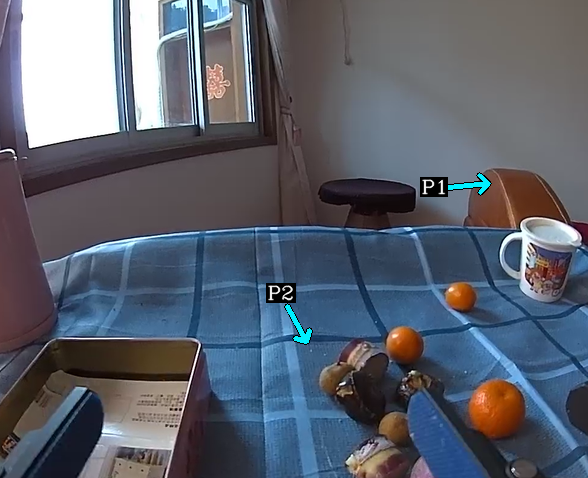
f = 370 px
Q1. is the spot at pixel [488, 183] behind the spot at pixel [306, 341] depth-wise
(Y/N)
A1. Y

